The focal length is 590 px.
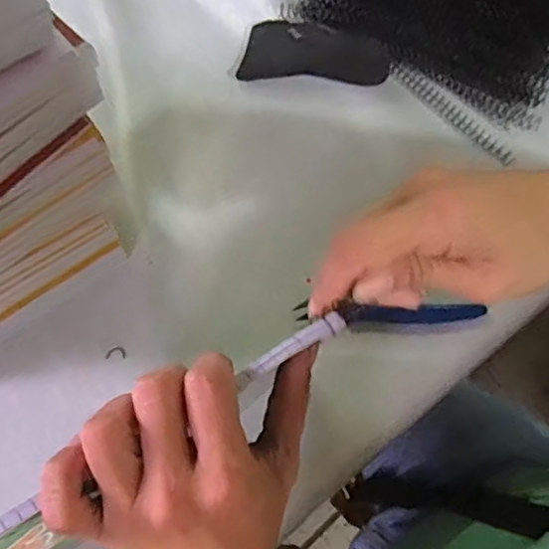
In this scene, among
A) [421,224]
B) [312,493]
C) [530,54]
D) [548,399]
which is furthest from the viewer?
[548,399]

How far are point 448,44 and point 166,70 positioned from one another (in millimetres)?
228

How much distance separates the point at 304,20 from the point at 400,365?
0.958 ft

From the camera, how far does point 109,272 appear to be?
16.45 inches

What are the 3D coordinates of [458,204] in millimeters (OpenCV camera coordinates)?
(73, -28, 234)

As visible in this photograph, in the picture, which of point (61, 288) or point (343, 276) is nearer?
point (343, 276)

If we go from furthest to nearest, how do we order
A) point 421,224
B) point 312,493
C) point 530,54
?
point 530,54 → point 312,493 → point 421,224

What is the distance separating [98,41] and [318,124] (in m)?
0.212

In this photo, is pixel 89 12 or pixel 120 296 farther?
pixel 89 12

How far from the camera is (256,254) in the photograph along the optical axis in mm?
415

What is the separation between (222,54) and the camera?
489mm

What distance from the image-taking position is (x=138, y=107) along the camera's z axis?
0.471m

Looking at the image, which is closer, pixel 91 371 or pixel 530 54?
pixel 91 371

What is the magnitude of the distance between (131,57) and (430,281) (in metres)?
0.360

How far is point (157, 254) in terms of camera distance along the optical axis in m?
0.421

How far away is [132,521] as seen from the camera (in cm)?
22.4

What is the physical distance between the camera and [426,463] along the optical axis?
507 millimetres

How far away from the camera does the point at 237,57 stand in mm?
487

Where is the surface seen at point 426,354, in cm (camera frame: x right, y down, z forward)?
(10.2, 5.4, 39.4)

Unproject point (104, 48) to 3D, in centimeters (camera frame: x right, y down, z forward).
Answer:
(-14.5, -19.4, 50.4)

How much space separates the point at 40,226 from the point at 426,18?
13.16 inches

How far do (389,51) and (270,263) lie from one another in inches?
8.17

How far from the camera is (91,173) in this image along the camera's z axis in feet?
1.146
